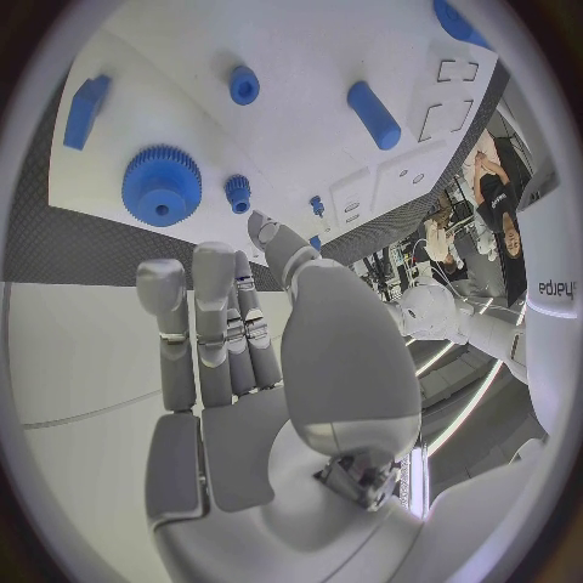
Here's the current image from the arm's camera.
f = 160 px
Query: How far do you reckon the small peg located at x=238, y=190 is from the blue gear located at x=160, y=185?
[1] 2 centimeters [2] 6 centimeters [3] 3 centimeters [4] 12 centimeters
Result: 2
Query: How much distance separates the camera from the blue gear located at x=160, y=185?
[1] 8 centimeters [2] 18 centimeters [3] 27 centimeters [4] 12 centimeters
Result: 1
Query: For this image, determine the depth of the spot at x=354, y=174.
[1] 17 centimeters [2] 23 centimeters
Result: 1
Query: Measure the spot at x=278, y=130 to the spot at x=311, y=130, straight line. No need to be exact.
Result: 3 centimeters.
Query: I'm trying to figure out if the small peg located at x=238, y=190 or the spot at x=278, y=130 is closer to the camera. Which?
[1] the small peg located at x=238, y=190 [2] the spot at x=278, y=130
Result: 2
